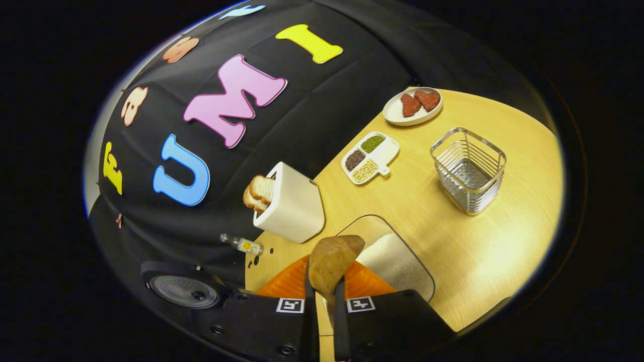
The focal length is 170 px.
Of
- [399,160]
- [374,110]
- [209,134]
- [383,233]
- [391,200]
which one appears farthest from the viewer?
[374,110]

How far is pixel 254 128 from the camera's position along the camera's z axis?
53.2 cm

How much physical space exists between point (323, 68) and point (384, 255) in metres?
0.72

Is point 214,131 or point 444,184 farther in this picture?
point 214,131

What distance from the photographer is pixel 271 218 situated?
350 millimetres

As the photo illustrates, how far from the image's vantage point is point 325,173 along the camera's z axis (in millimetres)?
572

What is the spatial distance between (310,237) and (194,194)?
56.5cm

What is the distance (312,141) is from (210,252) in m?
0.90

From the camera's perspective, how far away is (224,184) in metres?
0.59

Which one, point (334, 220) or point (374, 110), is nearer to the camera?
point (334, 220)

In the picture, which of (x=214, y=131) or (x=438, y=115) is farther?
(x=214, y=131)

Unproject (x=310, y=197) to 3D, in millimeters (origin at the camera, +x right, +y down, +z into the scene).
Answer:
(-34, 39, 430)

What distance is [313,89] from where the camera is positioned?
52.1 centimetres

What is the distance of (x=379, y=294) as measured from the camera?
0.224 feet

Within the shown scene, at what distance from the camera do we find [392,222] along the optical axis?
0.28 m

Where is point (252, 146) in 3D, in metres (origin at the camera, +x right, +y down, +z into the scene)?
(-0.270, -0.170, 0.561)

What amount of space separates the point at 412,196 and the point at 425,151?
126 mm

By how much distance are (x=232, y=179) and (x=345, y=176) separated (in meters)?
0.46

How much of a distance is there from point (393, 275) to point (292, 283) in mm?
192

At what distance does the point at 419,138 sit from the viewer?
0.33 meters

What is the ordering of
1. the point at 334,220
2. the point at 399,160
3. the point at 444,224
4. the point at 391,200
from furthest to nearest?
the point at 334,220, the point at 399,160, the point at 391,200, the point at 444,224

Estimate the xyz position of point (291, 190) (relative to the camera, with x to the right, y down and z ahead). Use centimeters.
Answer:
(-7.7, 1.6, 38.8)

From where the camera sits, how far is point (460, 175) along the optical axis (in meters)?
0.20
